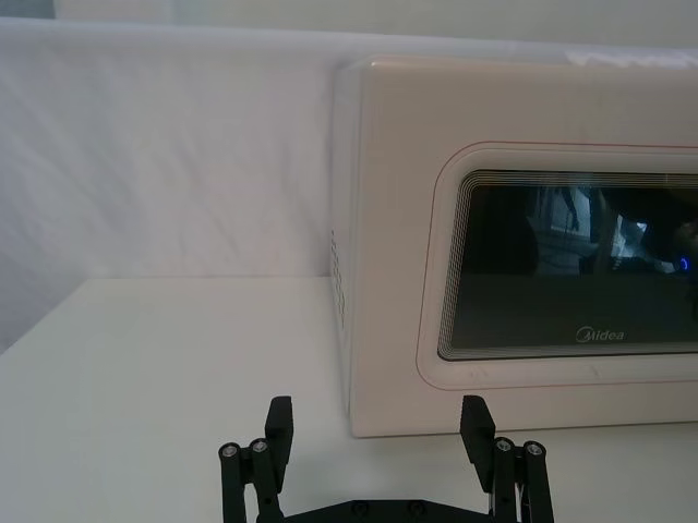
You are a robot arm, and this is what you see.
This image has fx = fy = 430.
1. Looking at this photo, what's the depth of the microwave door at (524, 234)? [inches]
10 inches
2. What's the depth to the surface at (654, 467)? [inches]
11 inches
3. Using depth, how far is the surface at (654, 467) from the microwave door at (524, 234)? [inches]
8 inches
